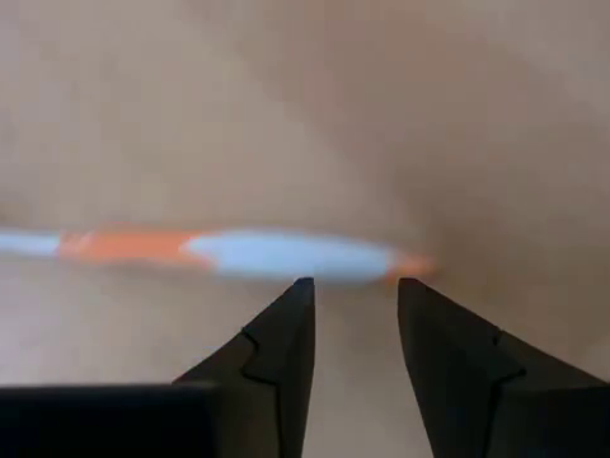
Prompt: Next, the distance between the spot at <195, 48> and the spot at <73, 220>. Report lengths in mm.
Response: About 72 mm.

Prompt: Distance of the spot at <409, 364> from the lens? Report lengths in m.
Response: About 0.10 m.

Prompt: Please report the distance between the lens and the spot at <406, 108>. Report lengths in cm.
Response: About 11 cm.

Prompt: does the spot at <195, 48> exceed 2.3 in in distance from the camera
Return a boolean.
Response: True

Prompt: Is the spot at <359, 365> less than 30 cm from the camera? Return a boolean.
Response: True

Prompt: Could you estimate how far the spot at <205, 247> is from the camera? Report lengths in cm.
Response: About 13 cm.

